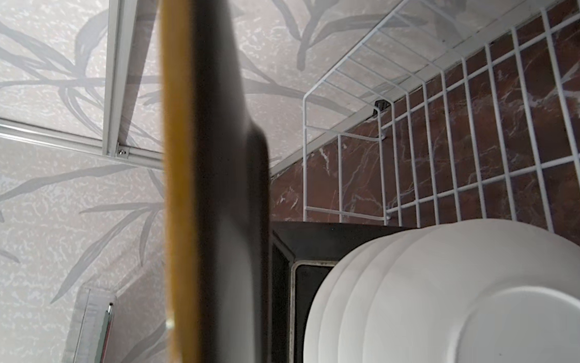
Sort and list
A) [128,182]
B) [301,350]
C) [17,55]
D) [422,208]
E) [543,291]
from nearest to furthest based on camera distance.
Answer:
1. [543,291]
2. [301,350]
3. [422,208]
4. [17,55]
5. [128,182]

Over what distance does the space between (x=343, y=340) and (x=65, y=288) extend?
2.271 ft

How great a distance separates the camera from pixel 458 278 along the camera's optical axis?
25.1 cm

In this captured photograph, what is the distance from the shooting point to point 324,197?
65.1 cm

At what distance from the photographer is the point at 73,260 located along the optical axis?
715mm

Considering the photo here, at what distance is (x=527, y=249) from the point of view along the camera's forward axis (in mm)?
263

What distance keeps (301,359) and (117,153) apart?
0.660 m

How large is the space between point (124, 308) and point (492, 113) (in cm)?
76.0

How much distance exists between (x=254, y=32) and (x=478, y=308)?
38.2 centimetres

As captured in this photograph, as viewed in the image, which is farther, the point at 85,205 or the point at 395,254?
the point at 85,205

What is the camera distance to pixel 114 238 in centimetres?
76.8

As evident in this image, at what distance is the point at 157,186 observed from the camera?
2.771 feet

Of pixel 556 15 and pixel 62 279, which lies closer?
pixel 556 15

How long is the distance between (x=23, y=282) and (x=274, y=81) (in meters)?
0.649

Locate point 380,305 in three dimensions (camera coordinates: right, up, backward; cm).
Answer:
(5.9, -7.8, -25.0)

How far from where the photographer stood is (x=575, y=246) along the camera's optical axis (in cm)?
27.7

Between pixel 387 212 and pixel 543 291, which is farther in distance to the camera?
pixel 387 212

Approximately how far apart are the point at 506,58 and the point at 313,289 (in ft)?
0.991

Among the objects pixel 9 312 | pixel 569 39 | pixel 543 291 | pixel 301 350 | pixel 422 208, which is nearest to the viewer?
pixel 543 291

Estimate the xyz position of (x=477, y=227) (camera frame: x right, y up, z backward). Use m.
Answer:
(0.129, -0.030, -0.272)

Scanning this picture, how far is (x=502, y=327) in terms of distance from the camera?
0.785ft

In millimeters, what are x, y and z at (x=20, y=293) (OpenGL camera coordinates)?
(-566, -222, -653)

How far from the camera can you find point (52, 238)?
2.304 ft
